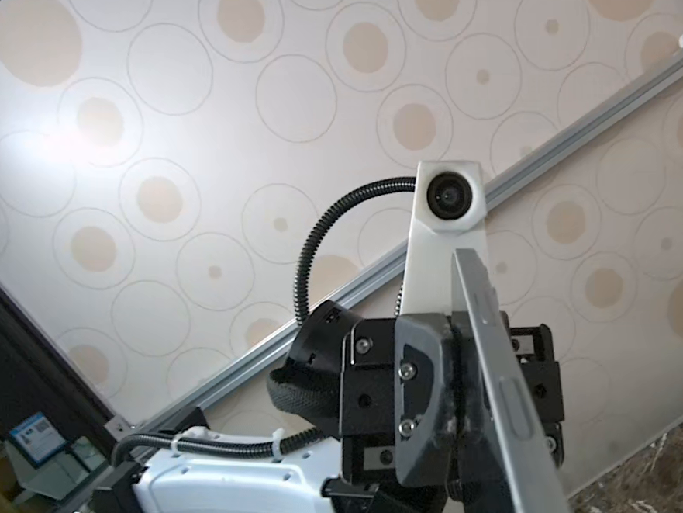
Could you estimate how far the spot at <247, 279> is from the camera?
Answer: 793 mm
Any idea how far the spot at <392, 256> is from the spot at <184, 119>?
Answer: 317 mm
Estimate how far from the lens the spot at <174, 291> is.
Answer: 815 mm
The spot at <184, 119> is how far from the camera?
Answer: 767 mm
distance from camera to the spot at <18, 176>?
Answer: 821 mm
